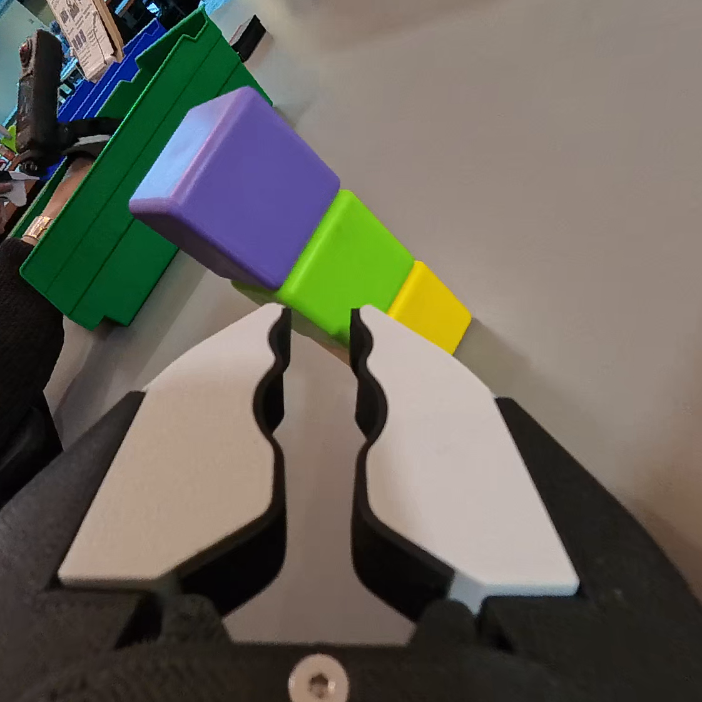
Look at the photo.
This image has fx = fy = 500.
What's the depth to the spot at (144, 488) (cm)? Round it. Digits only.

7

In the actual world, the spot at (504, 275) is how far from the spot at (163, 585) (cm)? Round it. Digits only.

18

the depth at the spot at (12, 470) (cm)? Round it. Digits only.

39

